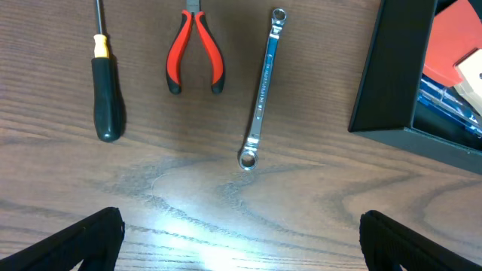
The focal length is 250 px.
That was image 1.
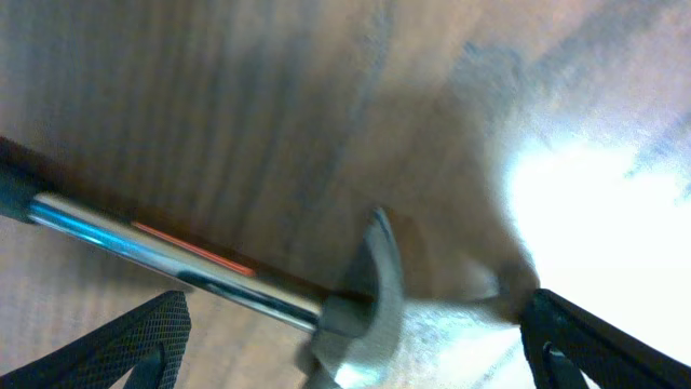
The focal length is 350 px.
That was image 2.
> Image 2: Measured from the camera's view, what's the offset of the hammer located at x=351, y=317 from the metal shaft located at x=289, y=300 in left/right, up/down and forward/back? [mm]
17 mm right, 3 mm down and 4 mm back
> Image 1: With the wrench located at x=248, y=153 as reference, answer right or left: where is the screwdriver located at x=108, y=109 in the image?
left
